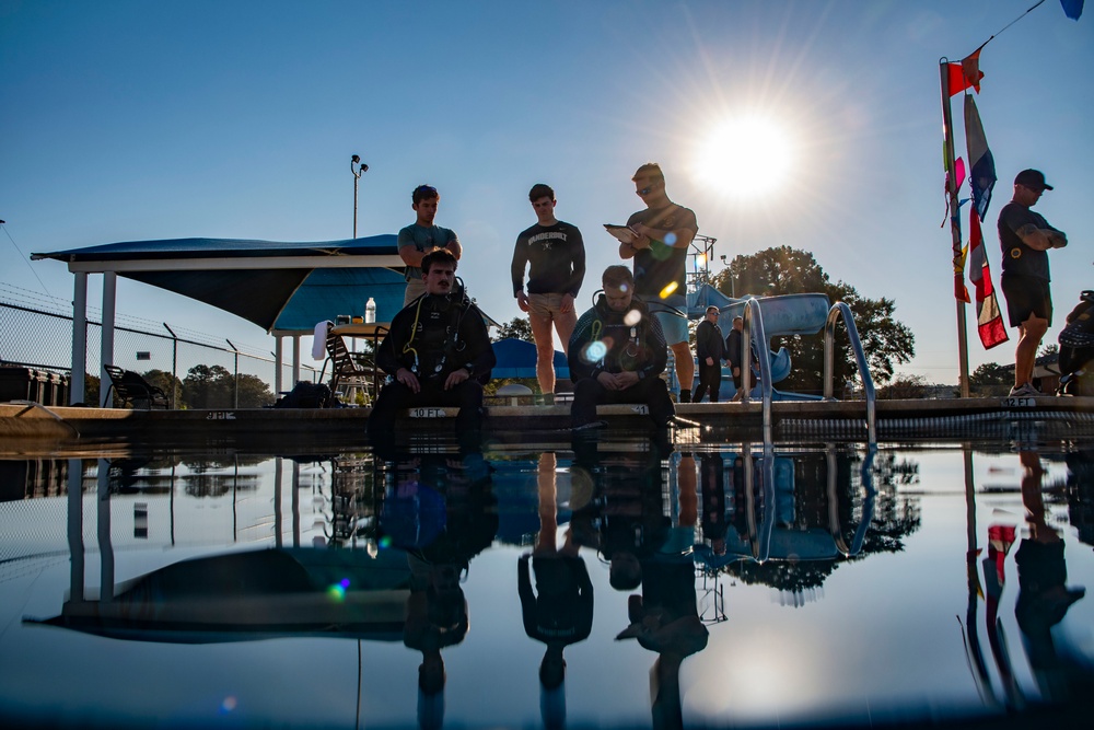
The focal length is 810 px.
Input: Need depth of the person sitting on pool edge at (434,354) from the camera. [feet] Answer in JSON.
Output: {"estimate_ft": 15.8}
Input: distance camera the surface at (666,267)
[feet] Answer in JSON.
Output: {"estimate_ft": 18.4}
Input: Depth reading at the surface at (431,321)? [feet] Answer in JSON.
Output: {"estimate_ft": 16.0}
